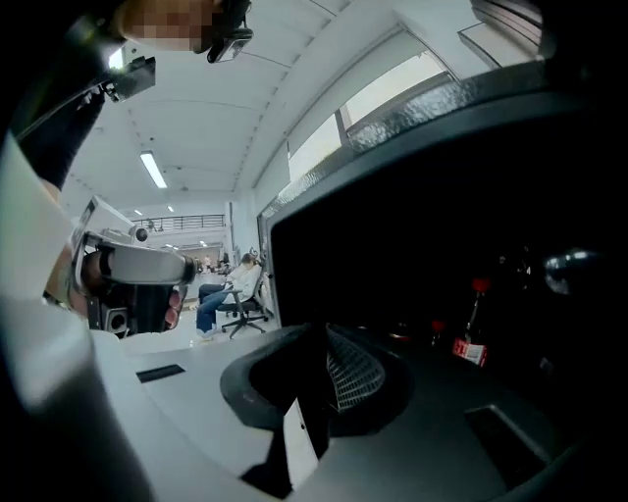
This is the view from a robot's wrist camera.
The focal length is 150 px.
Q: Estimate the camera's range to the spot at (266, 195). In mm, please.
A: 2408 millimetres.
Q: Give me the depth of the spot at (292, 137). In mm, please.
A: 1574 millimetres.
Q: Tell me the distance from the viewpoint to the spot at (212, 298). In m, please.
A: 1.51 metres.
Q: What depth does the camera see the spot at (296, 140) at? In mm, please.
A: 1508 millimetres.
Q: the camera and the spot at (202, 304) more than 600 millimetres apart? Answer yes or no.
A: Yes.
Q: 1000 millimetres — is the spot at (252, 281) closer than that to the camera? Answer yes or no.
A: No.
